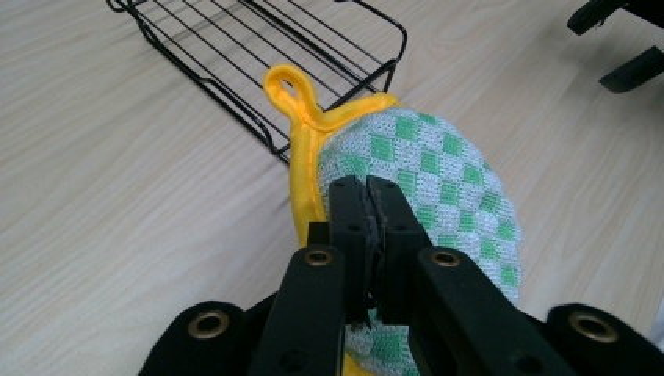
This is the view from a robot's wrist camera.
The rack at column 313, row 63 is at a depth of 12.3 in.
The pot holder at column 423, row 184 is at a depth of 5.3 in.
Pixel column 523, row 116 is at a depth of 11.9 in.
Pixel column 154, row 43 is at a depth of 12.0 in.
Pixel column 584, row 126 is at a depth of 12.0 in.
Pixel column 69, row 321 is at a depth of 7.8 in.
